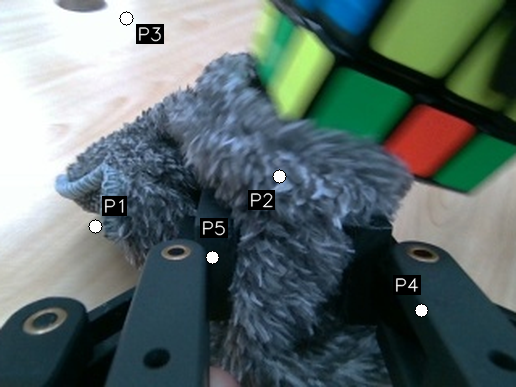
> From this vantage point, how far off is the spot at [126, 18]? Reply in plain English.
Somewhere near 13.6 inches.
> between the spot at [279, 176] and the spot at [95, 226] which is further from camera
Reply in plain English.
I'd go with the spot at [95, 226].
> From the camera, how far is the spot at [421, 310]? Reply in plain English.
2.3 inches, roughly.
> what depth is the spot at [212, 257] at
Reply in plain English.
Maybe 3.1 inches.
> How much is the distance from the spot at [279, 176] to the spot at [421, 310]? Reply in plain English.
Straight line: 1.4 inches.
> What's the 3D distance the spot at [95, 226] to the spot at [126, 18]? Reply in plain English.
Roughly 10.4 inches in a straight line.
